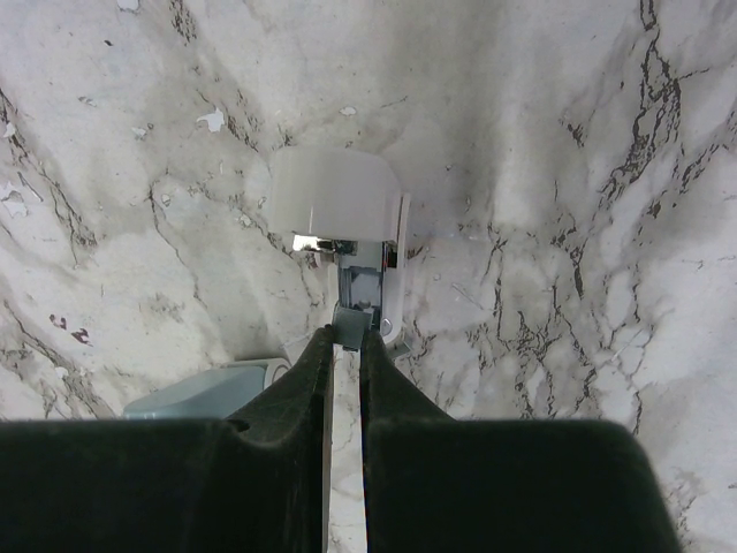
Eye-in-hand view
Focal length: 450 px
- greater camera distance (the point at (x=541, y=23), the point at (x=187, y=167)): The point at (x=187, y=167).
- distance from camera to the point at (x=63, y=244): 7.1in.
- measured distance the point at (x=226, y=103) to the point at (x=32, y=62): 2.5in.
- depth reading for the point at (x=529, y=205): 5.7in.
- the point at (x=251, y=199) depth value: 6.2in.
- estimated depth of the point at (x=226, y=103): 5.5in.
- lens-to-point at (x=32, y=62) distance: 5.6in.
